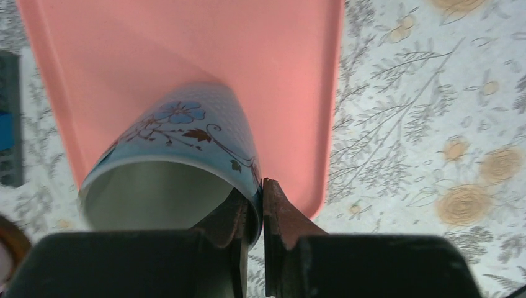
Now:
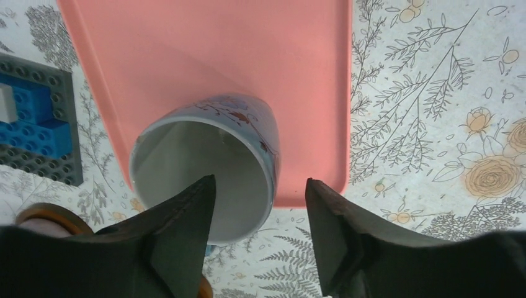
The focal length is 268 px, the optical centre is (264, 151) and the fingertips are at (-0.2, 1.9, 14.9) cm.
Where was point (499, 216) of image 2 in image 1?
[467, 244]
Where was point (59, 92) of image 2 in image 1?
[2, 77]
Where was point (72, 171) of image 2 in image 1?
[12, 170]
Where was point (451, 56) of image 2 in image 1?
[434, 82]
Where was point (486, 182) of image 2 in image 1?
[458, 210]
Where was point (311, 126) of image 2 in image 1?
[290, 140]
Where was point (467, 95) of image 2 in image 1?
[446, 123]
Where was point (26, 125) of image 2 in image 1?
out of view
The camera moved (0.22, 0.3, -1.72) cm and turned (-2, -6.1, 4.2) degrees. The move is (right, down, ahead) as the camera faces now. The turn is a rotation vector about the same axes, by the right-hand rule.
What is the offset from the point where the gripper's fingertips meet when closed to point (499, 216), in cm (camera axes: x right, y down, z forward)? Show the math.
Same point in image 1: (467, 244)
Lens distortion: small
Without the rotation = (467, 244) rotated by (2, 6.1, -4.2) degrees = (520, 225)
Parallax in x = 520 − 499 = 21 px
Pixels from centre = 520 − 264 = 256 px
Depth = (focal length × move right − pixels from centre × move ahead) ÷ parallax = (268 × 0.22 − 256 × (-1.72)) ÷ 21 = (58.96 − (-440.32)) ÷ 21 = 499.28 ÷ 21 = 23.8 cm
Right of the camera ≈ 21.2 cm
Down from the camera ≈ 5.8 cm
From the fingertips = (right, down, depth) − fingertips = (21.2, 5.8, 23.8) − (-0.2, 1.9, 14.9) = (21.4, 3.9, 8.9) cm
Would the fingertips close on that exact spot? no
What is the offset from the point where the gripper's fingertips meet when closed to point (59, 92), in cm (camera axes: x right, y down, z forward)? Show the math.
Same point in image 1: (2, 77)
Lens distortion: small
Without the rotation = (2, 77) rotated by (2, 6.1, -4.2) degrees = (46, 91)
Parallax in x = 46 − 59 = -13 px
Pixels from centre = 46 − 264 = -218 px
Depth = (focal length × move right − pixels from centre × move ahead) ÷ parallax = (268 × 0.22 − (-218) × (-1.72)) ÷ (-13) = (58.96 − 374.96) ÷ (-13) = -316 ÷ (-13) = 24.3 cm
Right of the camera ≈ -18.8 cm
Down from the camera ≈ -5.4 cm
From the fingertips = (right, down, depth) − fingertips = (-18.8, -5.4, 24.3) − (-0.2, 1.9, 14.9) = (-18.6, -7.3, 9.4) cm
Would the fingertips close on that exact spot? no
